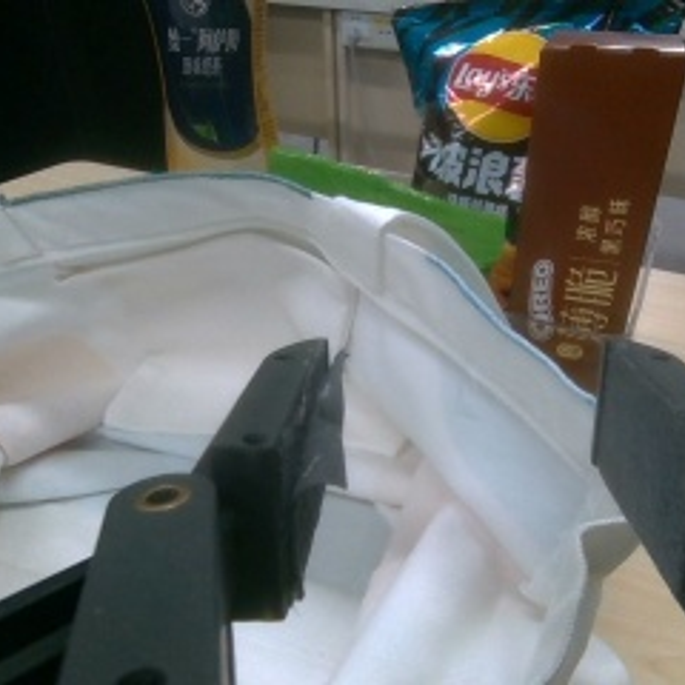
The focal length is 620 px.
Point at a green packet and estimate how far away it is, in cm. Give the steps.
Position in the image: (318, 172)
Edges: (285, 149), (500, 247)
Span in pixels = √((500 − 285)² + (247 − 149)²) = 236 px
Physical span ≈ 10.9 cm
Distance = focal length × physical span ÷ span in pixels = 620 × 10.9 ÷ 236 = 28.6 cm
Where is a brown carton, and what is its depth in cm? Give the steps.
Position in the image: (612, 75)
Edges: (527, 190), (653, 217)
Span in pixels = √((653 − 527)² + (217 − 190)²) = 129 px
Physical span ≈ 5.1 cm
Distance = focal length × physical span ÷ span in pixels = 620 × 5.1 ÷ 129 = 24.5 cm
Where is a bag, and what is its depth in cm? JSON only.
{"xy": [41, 335], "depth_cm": 30.6}
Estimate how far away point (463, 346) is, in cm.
18.5
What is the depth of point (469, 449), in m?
0.198
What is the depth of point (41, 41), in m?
1.319
